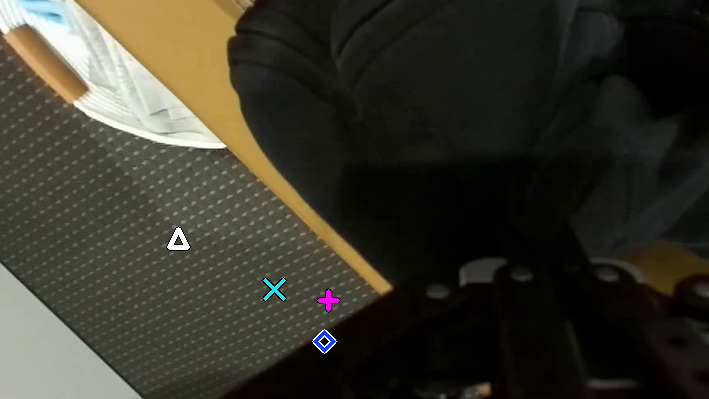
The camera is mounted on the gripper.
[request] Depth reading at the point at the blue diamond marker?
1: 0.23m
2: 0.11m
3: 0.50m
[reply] 2
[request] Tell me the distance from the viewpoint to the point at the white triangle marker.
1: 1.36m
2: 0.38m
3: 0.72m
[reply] 1
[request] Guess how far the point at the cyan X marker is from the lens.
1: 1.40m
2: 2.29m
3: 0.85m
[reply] 1
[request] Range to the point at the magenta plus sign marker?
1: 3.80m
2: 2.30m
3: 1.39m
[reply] 3
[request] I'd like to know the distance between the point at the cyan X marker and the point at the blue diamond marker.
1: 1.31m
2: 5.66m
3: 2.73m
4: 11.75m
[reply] 1
